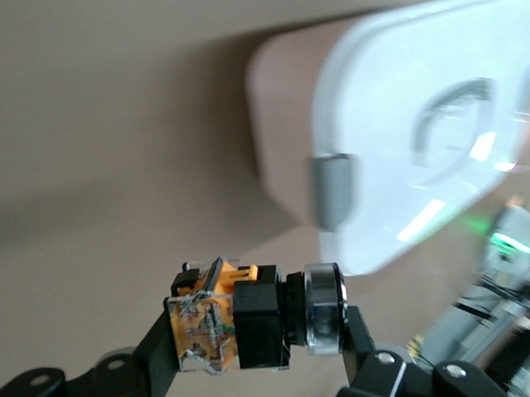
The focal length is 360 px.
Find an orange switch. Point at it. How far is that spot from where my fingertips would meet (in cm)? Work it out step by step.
Where the fingertips would meet: pixel (263, 320), depth: about 16.4 cm
Orange switch: pixel (255, 315), depth: about 12.7 cm
Ahead = object depth - fingertip depth = 12.7 - 16.4 = -3.7 cm
Right of the fingertips: about 0.0 cm
Down from the fingertips: about -1.6 cm
Distance = sqrt(ahead^2 + right^2 + down^2) = sqrt((-3.7)^2 + 0.0^2 + (-1.6)^2) = 4.0 cm
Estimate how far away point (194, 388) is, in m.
0.501
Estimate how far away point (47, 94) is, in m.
0.275
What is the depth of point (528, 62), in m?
0.398
